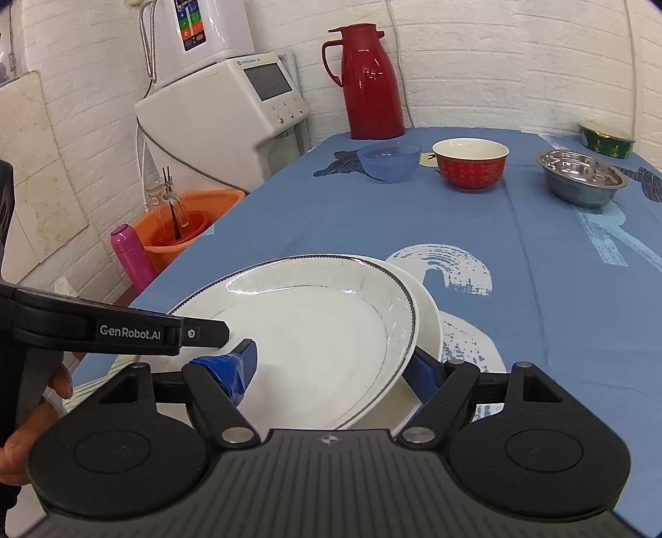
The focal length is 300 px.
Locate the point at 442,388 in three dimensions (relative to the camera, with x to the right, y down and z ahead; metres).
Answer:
(0.031, 0.033, 0.077)

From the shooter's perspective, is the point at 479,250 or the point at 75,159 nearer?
the point at 479,250

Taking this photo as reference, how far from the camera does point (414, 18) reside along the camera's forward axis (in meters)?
0.563

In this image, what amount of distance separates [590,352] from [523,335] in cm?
6.0

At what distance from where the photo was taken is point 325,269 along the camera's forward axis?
7.99 inches

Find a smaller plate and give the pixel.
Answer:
(428, 315)

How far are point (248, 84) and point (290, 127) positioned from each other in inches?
7.09

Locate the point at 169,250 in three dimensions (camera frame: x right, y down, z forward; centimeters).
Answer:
(-34.9, -4.1, 59.9)

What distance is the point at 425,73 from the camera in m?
0.651

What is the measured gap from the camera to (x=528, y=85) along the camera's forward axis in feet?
1.830

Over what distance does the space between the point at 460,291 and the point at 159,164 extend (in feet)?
3.053

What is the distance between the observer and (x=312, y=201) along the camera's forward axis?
450mm

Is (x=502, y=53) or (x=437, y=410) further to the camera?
(x=502, y=53)

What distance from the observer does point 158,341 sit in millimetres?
124

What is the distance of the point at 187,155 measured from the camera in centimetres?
76.8

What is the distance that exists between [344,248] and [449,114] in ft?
2.003

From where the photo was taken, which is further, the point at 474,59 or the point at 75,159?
the point at 75,159

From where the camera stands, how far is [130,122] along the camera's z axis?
782 millimetres
